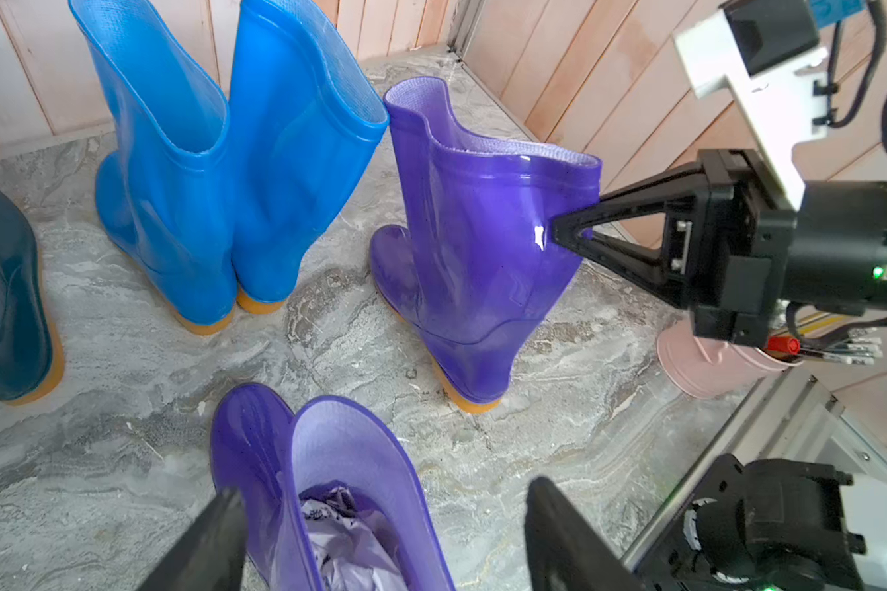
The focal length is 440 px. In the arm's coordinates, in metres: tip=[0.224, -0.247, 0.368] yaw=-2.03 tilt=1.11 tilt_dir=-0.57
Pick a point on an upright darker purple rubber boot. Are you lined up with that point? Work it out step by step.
Upright darker purple rubber boot: pixel (478, 252)
Spot straight below the gripper: (318, 555)
Error right in the image ~ 0.087 m
Error up in the image ~ 0.155 m
Image right, in the arm's axes = (cos(yaw), sin(yaw)) = (cos(-2.03), sin(-2.03)) = (-0.443, -0.896)
Image up, in the arm's axes = (-sin(yaw), cos(yaw)) = (0.896, -0.443)
Move = error right * image right + error up * image up = 0.087 * (-0.443, -0.896) + 0.155 * (0.896, -0.443) = (0.100, -0.147) m
Target = tip + move = (0.224, -0.247) + (0.100, -0.147) = (0.324, -0.394) m
Distance to move = sqrt(0.100**2 + (-0.147)**2) = 0.178 m
Lined up (within 0.02 m)? 0.178 >= 0.02, so no
